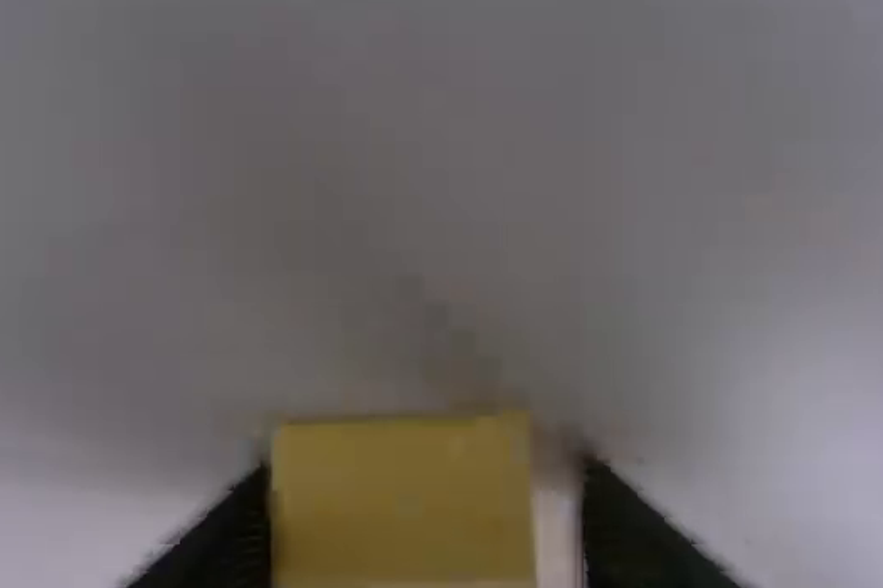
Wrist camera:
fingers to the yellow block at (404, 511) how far Approximately 1.4 centimetres
